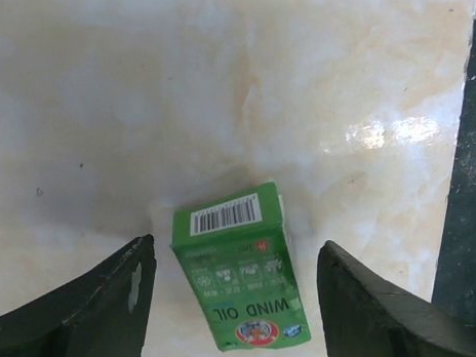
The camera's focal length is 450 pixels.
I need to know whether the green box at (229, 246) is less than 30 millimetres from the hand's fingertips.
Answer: Yes
